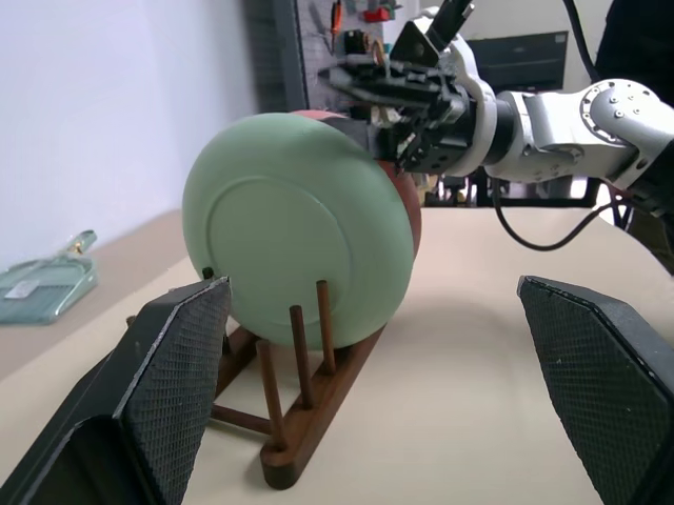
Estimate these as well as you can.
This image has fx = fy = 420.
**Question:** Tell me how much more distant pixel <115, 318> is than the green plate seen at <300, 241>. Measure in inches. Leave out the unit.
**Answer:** 7.3

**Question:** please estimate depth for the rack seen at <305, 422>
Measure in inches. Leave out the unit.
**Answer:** 10.7

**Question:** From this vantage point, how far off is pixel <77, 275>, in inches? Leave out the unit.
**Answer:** 21.6

